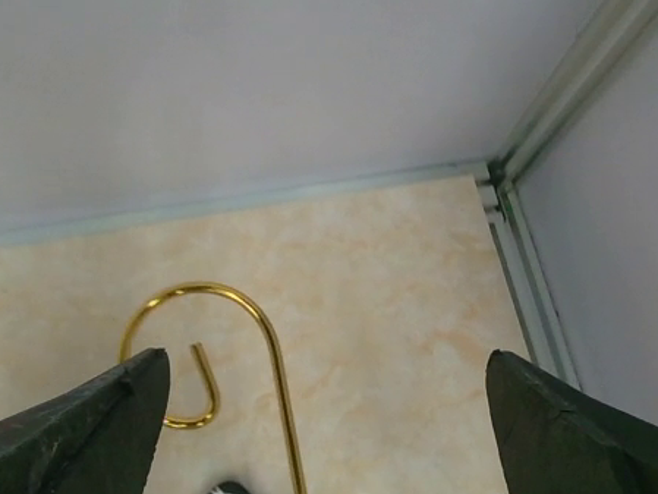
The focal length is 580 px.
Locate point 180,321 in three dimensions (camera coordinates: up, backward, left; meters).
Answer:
(-0.065, -0.494, 0.127)

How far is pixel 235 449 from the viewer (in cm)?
46.1

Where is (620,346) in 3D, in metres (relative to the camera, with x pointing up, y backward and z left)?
(-0.085, -0.476, -0.248)

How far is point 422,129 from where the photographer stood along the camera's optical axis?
1.711 ft

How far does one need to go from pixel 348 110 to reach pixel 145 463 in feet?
1.264

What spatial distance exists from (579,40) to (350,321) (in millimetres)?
290

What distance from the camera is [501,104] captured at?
20.05 inches

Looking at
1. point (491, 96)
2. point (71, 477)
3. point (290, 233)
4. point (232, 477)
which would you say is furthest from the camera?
point (290, 233)

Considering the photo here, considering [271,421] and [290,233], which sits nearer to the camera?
[271,421]

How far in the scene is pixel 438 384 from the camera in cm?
49.4

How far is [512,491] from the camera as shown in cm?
12.3

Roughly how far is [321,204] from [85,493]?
45.9 cm

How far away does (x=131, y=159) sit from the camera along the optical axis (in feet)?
1.563

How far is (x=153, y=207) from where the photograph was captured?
0.529 meters

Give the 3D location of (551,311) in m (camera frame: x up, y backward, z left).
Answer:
(-0.064, -0.562, -0.221)

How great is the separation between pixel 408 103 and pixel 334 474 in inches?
12.22

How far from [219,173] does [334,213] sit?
4.40 inches

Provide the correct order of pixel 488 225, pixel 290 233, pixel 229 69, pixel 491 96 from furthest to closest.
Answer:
pixel 488 225 > pixel 290 233 > pixel 491 96 > pixel 229 69

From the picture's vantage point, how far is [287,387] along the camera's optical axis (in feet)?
1.581

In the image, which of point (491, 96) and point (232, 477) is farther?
point (491, 96)

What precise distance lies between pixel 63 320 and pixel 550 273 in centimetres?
45.6

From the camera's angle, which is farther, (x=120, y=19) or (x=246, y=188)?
(x=246, y=188)

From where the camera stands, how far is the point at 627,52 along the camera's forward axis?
41.5 cm
